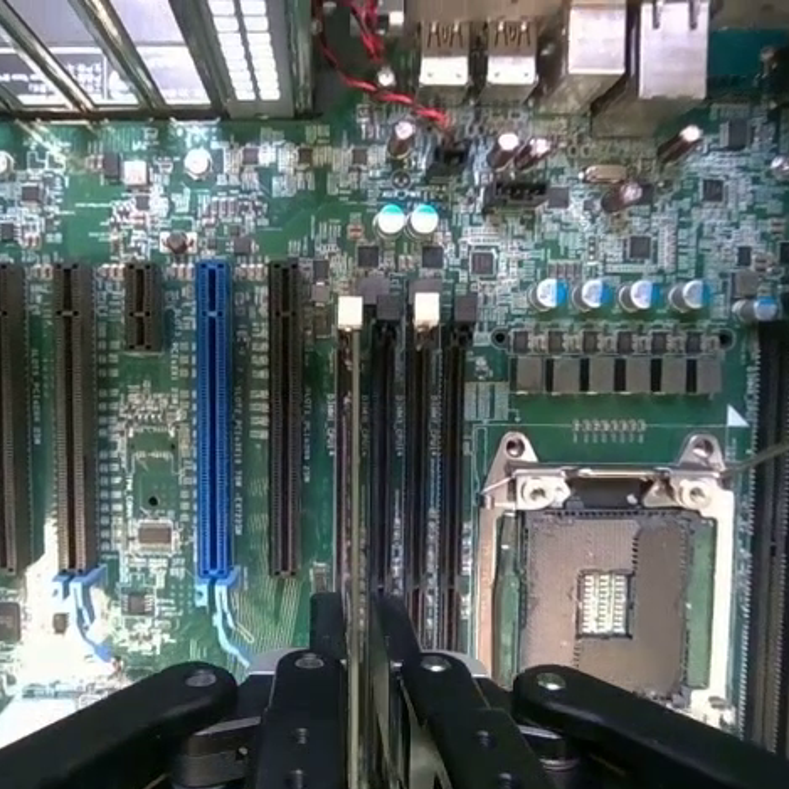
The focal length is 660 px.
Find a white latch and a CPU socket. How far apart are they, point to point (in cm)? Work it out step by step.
White latch: at (352, 312), depth ≈ 17.7 cm
CPU socket: at (604, 581), depth ≈ 19.6 cm
Gap in the image plane ≈ 10.8 cm
Depth gap = 19.6 - 17.7 = 1.9 cm
Total distance = √(gap in the image plane² + depth gap²) = √(10.8² + 1.9²) = 11.0 cm
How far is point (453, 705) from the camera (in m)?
0.094
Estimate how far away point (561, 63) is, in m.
0.166
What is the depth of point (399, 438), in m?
0.194
